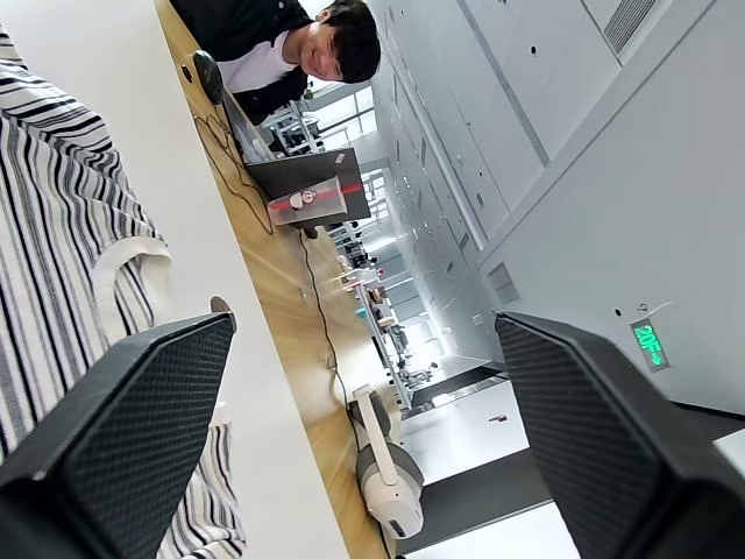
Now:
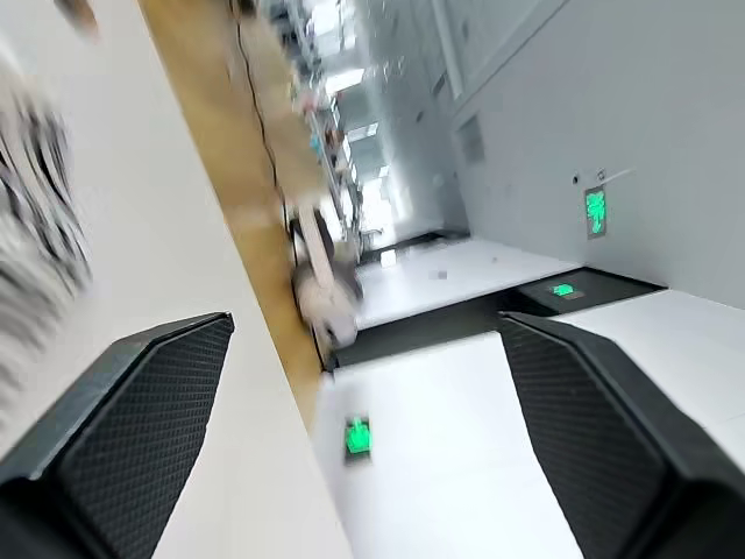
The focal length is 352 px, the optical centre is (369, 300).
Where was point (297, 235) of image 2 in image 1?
[357, 419]
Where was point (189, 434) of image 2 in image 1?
on the gripper
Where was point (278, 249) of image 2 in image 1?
[343, 440]
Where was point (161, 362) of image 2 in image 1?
on the gripper
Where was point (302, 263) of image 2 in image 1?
[363, 450]
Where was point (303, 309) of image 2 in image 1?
[369, 504]
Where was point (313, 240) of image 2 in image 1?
[372, 428]
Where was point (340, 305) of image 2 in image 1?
[404, 499]
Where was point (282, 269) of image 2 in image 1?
[348, 461]
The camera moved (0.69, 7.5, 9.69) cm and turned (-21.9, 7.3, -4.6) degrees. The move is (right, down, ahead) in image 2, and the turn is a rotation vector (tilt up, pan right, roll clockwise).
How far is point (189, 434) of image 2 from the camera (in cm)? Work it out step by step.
Match in image 1: it moves with the camera, so can't triangulate
Estimated depth ≈ 8.1 cm
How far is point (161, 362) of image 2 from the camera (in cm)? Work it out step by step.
Match in image 1: it moves with the camera, so can't triangulate
Estimated depth ≈ 6.9 cm
